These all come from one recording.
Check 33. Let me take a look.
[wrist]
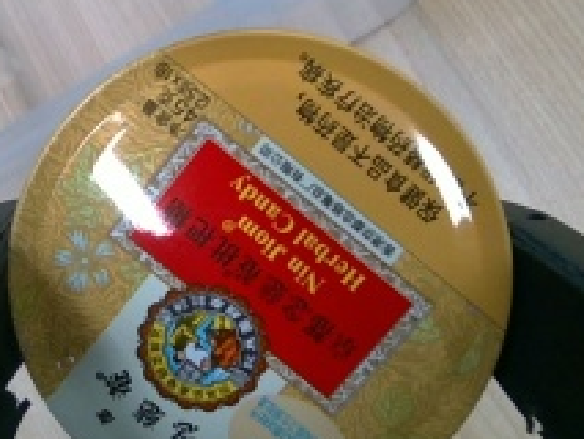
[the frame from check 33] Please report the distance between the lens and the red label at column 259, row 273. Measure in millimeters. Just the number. 75
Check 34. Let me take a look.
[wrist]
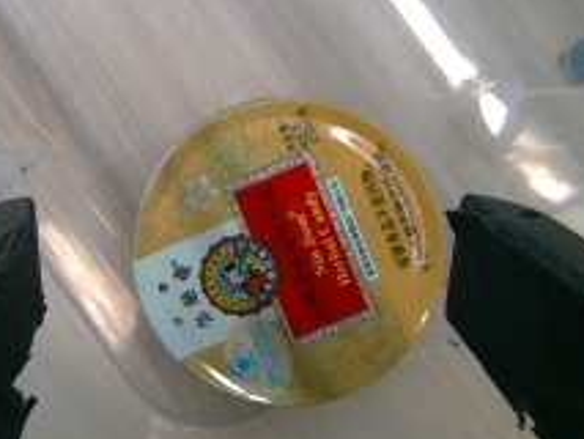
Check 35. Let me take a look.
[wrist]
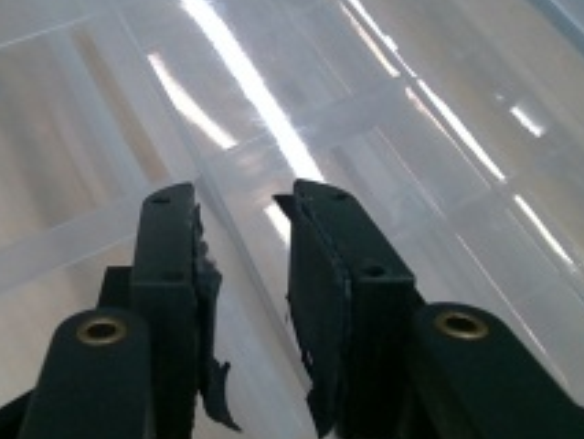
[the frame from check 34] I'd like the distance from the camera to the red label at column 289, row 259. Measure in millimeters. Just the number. 135
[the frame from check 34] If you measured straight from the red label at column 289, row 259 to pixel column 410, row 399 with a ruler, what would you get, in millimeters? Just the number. 61
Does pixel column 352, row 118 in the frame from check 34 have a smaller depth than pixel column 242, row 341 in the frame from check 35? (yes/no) Yes.
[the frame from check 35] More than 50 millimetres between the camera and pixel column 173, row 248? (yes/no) Yes.
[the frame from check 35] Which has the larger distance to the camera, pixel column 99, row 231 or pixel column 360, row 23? pixel column 360, row 23
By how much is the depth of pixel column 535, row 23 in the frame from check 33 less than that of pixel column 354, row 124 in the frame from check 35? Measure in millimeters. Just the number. 136
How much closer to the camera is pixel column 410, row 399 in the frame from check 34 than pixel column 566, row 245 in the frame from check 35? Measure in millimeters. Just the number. 180
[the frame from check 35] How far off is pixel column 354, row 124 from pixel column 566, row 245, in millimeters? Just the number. 129
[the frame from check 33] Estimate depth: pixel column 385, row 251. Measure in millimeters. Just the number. 77
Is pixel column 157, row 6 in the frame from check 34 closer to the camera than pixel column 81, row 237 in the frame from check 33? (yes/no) No.
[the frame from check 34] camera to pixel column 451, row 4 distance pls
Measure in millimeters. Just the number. 163
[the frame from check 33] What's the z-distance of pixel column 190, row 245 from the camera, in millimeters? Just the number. 73
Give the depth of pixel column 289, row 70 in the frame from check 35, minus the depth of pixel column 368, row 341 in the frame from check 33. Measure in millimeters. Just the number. 282
